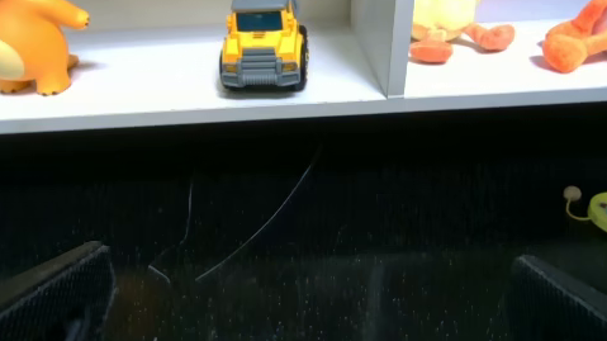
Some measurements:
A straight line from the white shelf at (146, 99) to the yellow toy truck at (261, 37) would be 0.10 meters long.
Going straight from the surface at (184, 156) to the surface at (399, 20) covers 0.25 meters.
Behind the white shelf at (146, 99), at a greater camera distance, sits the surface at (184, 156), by 0.11 meters.
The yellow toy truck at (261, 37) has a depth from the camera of 0.28 meters.
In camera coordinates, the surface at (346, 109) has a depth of 0.30 meters.
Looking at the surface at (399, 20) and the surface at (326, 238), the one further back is the surface at (326, 238).
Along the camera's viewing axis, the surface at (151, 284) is 0.28 meters out.
